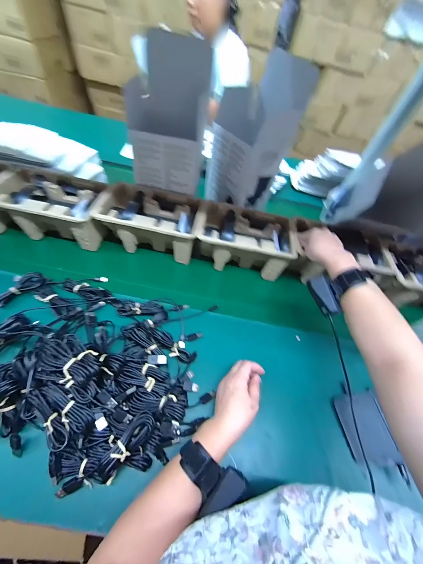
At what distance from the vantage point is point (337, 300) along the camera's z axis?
39.0cm

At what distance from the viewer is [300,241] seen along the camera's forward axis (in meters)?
0.523

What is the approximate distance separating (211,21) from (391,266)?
1217 mm

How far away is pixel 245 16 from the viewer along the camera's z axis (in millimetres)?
1110

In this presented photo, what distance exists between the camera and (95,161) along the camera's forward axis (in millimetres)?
737

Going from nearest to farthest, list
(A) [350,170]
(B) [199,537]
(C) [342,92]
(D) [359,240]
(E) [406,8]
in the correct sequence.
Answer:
(B) [199,537], (D) [359,240], (A) [350,170], (E) [406,8], (C) [342,92]

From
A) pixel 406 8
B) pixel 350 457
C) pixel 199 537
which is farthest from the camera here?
pixel 406 8

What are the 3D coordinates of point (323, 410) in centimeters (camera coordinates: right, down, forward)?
(20.9, 24.1, 42.6)

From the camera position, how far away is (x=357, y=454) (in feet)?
1.237

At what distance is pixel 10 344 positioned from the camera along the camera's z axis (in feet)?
1.287

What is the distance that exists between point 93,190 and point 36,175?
0.153 meters

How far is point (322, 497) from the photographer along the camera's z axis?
0.757ft

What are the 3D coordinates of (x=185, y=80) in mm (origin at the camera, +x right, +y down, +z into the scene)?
(-58, -441, 499)

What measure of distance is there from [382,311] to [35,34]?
207.7 centimetres

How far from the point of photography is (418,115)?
1535 mm

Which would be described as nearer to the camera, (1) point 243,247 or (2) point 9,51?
(1) point 243,247

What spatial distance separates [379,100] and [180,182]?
66.40 inches

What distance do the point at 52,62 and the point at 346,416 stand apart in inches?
89.12

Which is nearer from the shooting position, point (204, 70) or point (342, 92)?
point (204, 70)

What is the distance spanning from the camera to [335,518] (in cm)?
21.3

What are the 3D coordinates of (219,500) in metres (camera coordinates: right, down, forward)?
(0.009, 0.266, 0.277)

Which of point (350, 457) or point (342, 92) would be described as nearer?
point (350, 457)

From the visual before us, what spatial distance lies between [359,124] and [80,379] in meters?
2.141
